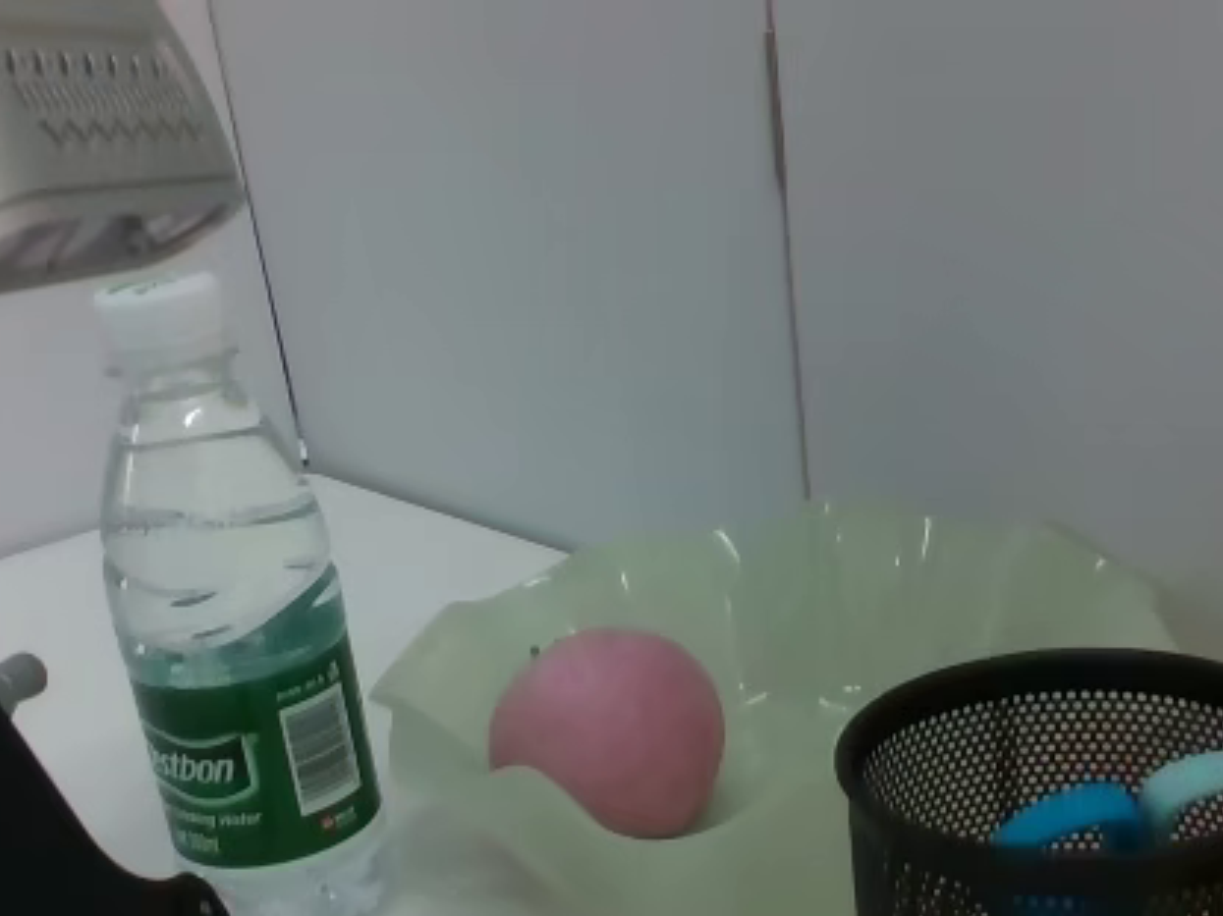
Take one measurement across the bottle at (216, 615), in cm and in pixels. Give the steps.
True size: about 5.9 cm
Edges: (118, 640), (341, 584)
Size in the image = sqrt((341 - 118)^2 + (640 - 584)^2) = 230 px
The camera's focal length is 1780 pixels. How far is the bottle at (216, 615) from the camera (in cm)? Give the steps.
Distance from the camera = focal length * true size / size in the image = 1780 * 5.9 / 230 = 45.7 cm
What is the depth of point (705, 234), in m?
0.619
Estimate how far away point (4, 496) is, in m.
0.878
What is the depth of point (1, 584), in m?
0.846
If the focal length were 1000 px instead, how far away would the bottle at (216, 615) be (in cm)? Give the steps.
Distance from the camera = focal length * true size / size in the image = 1000 * 5.9 / 230 = 25.7 cm
